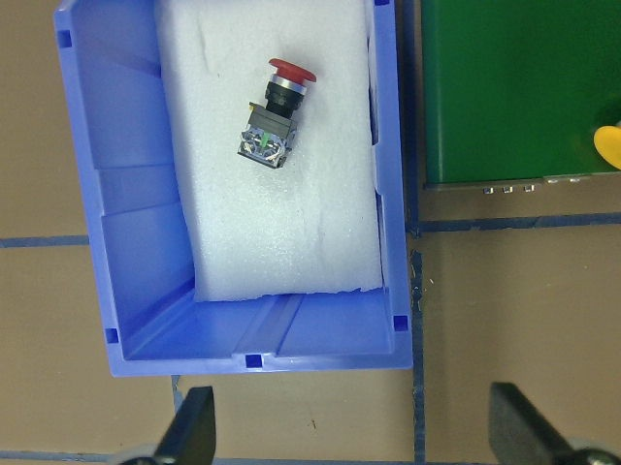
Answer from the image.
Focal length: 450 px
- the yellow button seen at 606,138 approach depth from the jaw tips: 5.8 inches.
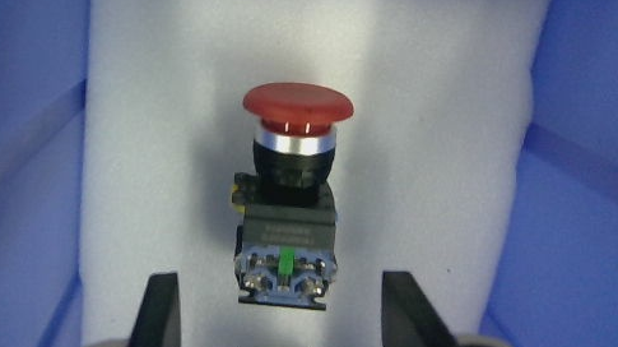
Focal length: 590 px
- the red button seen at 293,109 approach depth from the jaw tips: 1.7 inches.
